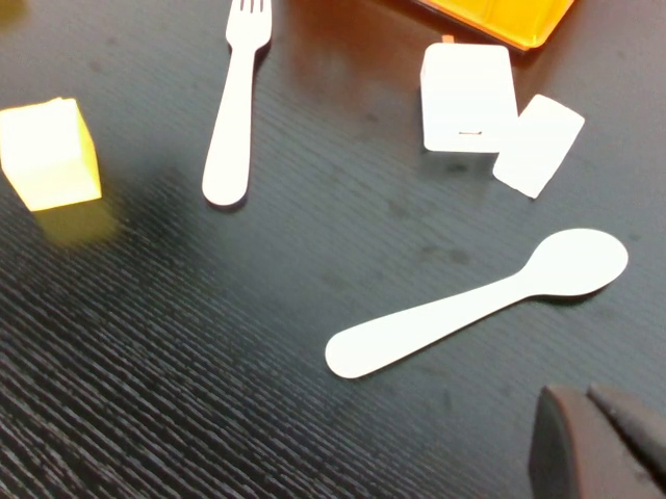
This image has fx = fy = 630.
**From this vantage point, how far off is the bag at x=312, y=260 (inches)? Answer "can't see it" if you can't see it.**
can't see it

